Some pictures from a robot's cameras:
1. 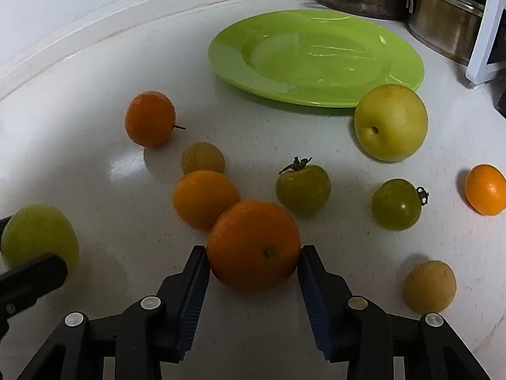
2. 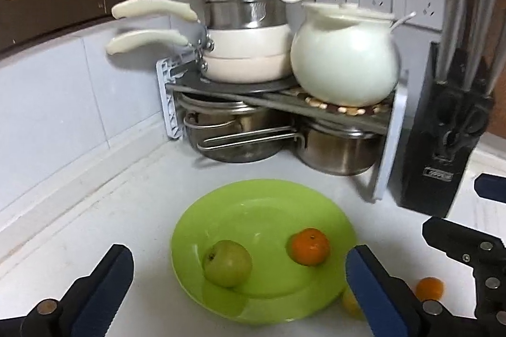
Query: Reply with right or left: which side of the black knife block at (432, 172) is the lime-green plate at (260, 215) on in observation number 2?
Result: left
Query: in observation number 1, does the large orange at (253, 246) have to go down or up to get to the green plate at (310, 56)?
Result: up
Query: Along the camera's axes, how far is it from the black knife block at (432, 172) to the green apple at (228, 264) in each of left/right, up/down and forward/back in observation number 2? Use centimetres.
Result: left by 27.8 centimetres / down by 8.9 centimetres / back by 6.1 centimetres
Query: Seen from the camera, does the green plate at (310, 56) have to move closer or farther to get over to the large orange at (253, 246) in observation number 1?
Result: closer
